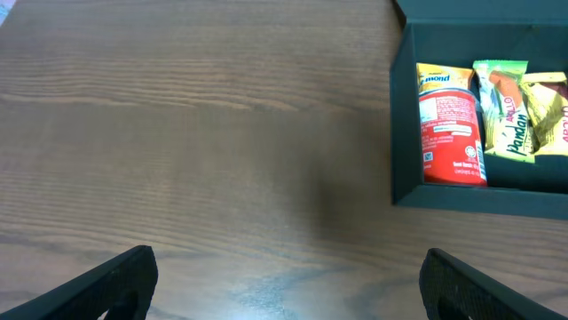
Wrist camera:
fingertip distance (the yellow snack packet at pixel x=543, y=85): 375mm
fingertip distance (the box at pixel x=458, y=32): 329mm
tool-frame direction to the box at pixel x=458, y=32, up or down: up
